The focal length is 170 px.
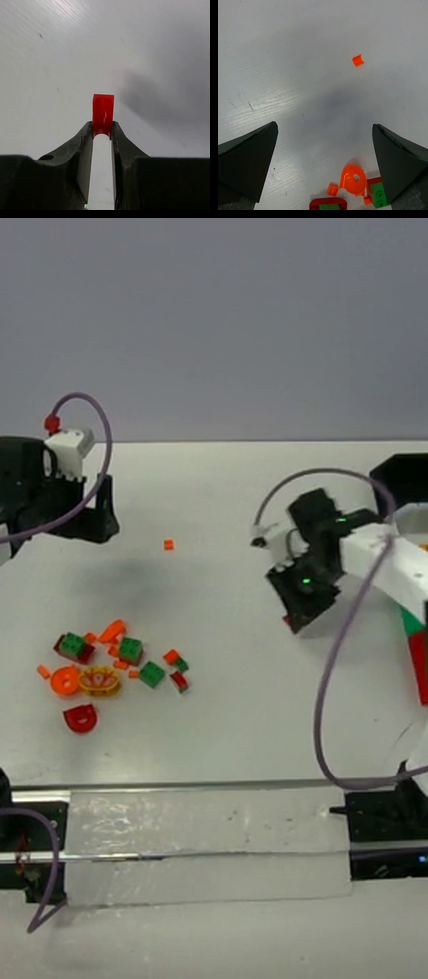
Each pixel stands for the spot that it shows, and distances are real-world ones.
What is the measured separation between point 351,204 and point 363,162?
0.258 ft

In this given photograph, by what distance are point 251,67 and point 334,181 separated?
23.9 centimetres

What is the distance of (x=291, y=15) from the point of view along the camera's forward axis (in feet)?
0.943

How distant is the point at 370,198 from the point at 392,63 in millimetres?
245

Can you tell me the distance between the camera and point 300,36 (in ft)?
0.950

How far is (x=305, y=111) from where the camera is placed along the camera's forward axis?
0.957ft

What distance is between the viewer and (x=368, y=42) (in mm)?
305

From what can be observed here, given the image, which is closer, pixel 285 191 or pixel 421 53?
pixel 285 191

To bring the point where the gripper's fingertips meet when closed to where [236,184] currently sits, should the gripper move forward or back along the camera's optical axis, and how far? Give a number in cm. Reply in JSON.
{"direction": "back", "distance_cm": 6.0}

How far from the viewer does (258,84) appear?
282mm

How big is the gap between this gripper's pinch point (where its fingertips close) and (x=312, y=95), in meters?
0.149

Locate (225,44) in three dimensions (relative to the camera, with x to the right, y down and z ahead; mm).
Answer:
(-154, -95, 275)

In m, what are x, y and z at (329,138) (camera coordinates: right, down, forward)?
(0.012, 0.059, 0.297)

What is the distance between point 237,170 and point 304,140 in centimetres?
20.4

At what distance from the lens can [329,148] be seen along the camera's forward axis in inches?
11.71

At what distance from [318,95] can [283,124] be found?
0.075 m

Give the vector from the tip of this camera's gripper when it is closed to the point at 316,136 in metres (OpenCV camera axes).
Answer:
(-0.013, 0.036, 0.145)

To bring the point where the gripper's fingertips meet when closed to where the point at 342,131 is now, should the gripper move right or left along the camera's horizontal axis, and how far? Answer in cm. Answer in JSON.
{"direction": "right", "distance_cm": 3.2}

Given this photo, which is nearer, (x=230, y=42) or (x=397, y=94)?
(x=230, y=42)

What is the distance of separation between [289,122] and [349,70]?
13.7 cm

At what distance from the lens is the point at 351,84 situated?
30.1 centimetres

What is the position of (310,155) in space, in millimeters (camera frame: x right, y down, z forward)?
(-22, 86, 293)

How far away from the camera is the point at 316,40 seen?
0.961 ft

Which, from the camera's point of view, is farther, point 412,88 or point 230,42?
point 412,88

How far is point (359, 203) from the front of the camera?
30.5cm
